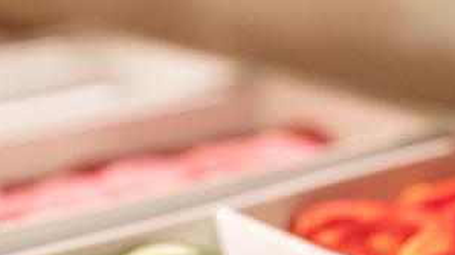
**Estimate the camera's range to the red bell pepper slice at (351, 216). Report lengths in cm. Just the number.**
83.0

